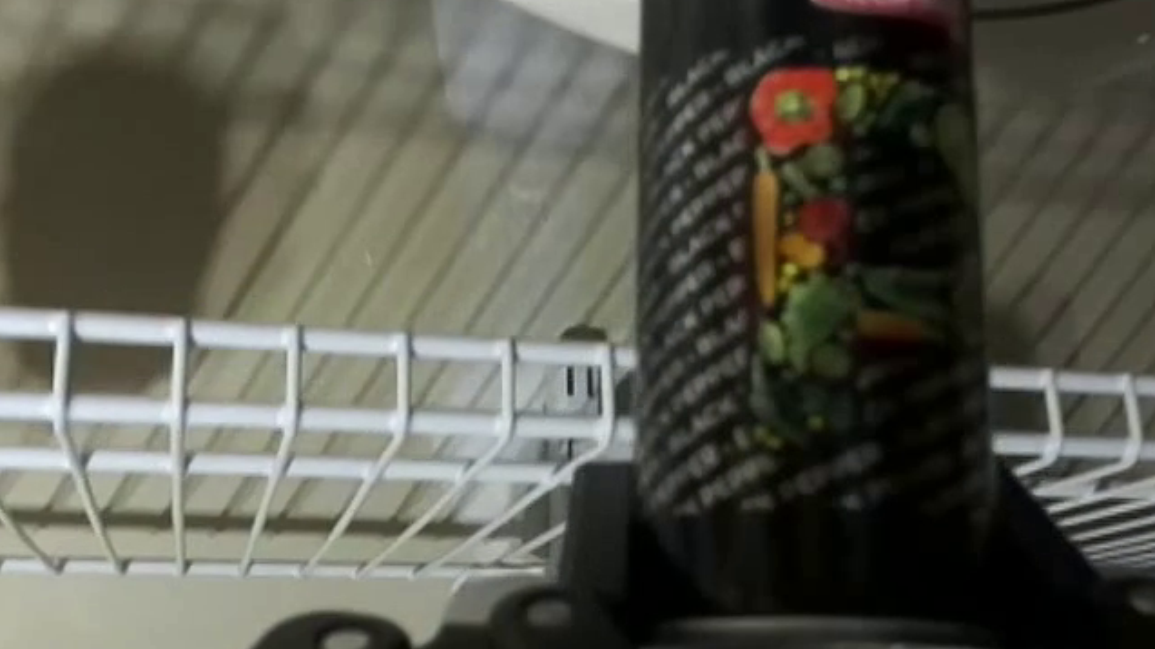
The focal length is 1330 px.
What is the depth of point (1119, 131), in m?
0.814
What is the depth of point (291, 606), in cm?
60.3
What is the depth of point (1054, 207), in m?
0.789
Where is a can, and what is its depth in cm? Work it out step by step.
Position in the image: (816, 240)
Edge pixels: (636, 249), (978, 217)
Span in pixels = √((978 - 636)² + (249 - 217)²) = 343 px
Actual span ≈ 3.8 cm
Distance from the camera = focal length × actual span / span in pixels = 1330 × 3.8 / 343 = 14.7 cm
